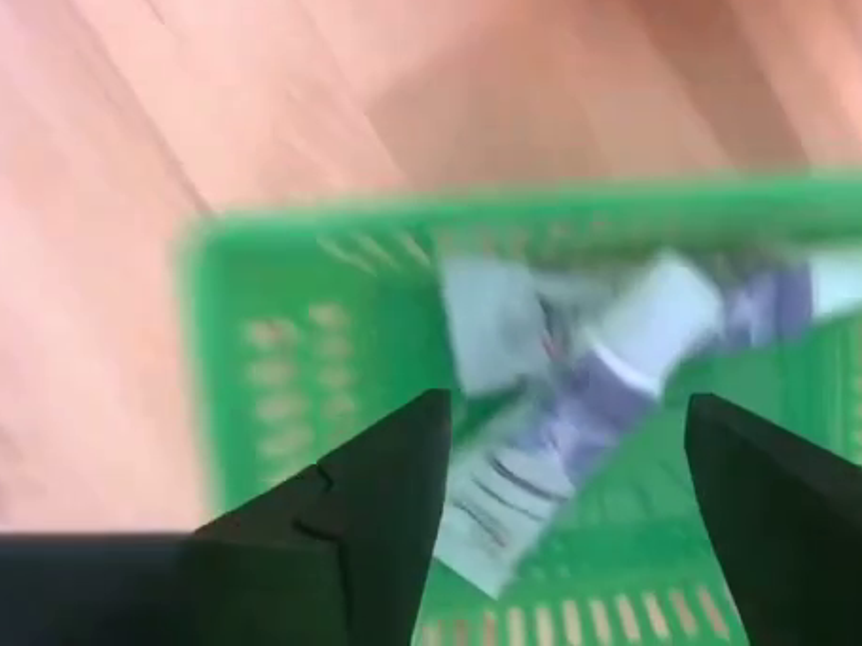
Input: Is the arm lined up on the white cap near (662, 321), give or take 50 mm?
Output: yes
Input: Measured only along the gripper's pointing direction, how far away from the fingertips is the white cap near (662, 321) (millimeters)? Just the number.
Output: 11
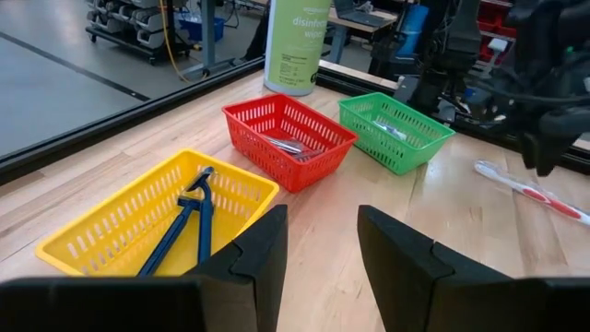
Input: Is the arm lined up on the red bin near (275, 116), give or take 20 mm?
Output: no
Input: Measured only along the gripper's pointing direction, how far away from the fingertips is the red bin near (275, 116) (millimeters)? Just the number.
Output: 367
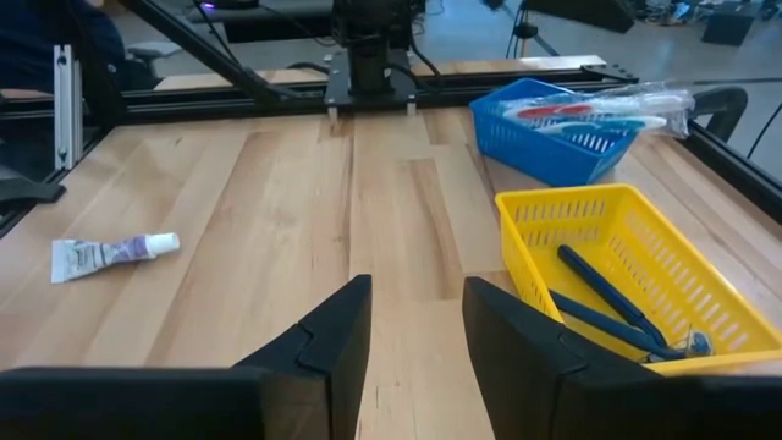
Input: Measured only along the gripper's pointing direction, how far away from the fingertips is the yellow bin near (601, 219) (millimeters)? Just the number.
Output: 210
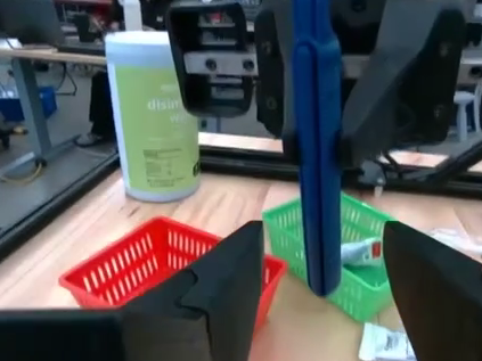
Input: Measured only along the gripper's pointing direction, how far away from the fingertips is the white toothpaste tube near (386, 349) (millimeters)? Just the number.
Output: 140
